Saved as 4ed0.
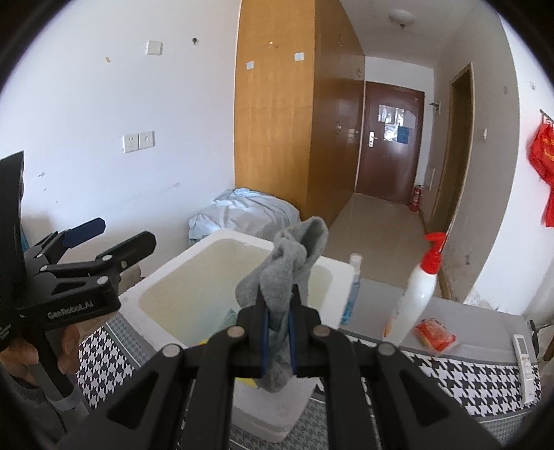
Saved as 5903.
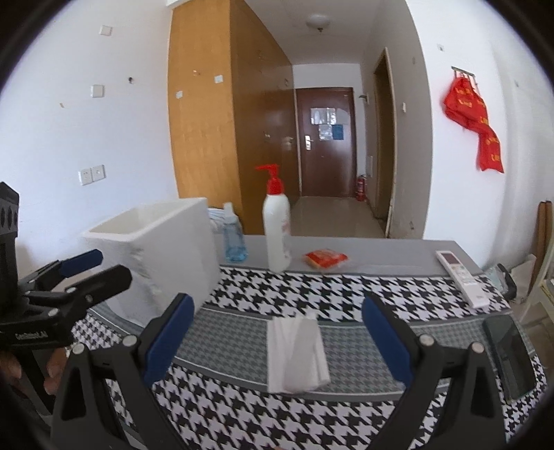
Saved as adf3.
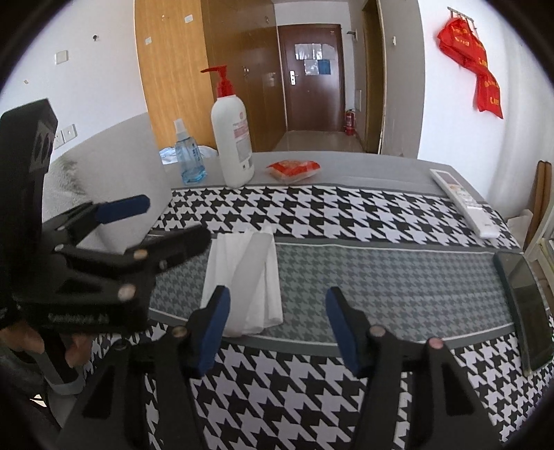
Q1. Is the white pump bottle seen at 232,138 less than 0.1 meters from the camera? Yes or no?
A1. No

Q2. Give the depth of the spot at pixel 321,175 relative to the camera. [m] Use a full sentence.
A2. In this image, the depth of the spot at pixel 321,175 is roughly 0.34 meters.

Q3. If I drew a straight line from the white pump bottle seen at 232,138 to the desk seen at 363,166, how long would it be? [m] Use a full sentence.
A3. The estimated distance from the desk seen at 363,166 to the white pump bottle seen at 232,138 is 0.24 meters.

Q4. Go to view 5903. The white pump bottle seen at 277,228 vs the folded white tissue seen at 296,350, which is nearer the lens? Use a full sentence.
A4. Measured from the camera, the closer of the white pump bottle seen at 277,228 and the folded white tissue seen at 296,350 is the folded white tissue.

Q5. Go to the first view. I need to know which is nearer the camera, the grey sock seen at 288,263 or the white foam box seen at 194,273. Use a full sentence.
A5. Looking at the grey sock seen at 288,263 and the white foam box seen at 194,273, what sits nearer the lens is the grey sock.

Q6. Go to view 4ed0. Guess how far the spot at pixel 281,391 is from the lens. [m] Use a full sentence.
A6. Measured from the camera, the spot at pixel 281,391 is 0.10 meters away.

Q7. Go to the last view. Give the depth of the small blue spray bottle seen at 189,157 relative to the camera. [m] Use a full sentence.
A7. The z-distance from the camera to the small blue spray bottle seen at 189,157 is 0.35 meters.

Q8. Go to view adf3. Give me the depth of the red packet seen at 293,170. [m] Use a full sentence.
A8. From where the picture was taken, the red packet seen at 293,170 is about 0.31 meters away.

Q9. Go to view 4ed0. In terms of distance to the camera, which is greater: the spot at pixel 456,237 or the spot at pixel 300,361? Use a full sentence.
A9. In terms of distance to the camera, between the spot at pixel 456,237 and the spot at pixel 300,361 the larger belongs to the spot at pixel 456,237.

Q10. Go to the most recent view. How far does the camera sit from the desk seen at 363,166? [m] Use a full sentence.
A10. In camera coordinates, the desk seen at 363,166 has a depth of 0.36 meters.

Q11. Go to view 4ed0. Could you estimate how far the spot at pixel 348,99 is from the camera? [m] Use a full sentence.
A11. Along the camera's viewing axis, the spot at pixel 348,99 is 1.83 meters out.

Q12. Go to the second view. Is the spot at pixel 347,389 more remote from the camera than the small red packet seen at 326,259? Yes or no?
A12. No

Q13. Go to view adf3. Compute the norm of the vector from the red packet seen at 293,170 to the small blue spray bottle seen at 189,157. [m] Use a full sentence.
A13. A string stretched from the red packet seen at 293,170 to the small blue spray bottle seen at 189,157 would measure 0.19 meters.

